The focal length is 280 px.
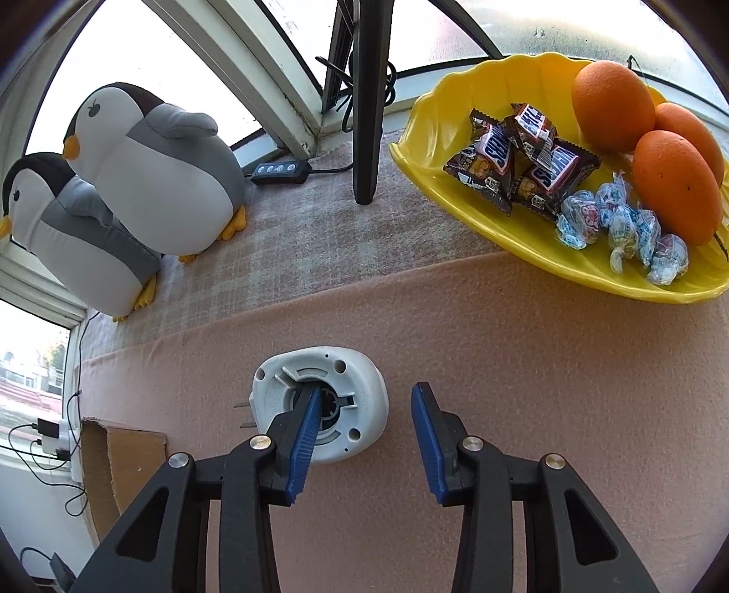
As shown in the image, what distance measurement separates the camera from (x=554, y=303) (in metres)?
0.127

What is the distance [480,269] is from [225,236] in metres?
0.224

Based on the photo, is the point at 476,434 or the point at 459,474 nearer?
the point at 459,474

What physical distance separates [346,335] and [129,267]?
28.7 centimetres

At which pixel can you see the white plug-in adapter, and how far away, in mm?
[319, 404], 108 mm

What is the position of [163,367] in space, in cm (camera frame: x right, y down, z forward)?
(-20.4, 5.1, 22.8)

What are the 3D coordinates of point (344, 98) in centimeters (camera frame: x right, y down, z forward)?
(-2.1, -21.2, 21.3)

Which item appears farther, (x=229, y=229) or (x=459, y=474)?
(x=229, y=229)

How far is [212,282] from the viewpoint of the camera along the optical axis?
233mm

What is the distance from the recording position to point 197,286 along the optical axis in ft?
0.796

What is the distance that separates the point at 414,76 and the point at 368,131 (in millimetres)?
141

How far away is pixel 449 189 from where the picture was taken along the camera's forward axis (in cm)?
12.5

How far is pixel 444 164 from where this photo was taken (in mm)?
135

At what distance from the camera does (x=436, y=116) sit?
0.455 feet

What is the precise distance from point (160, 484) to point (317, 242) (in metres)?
0.180

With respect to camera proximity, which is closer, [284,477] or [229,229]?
[284,477]

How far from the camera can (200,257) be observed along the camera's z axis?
25.5cm

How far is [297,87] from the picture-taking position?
0.183 meters

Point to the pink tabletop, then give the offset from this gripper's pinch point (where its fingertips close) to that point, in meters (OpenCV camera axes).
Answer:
(524, 365), offset (0.079, -0.012, -0.004)
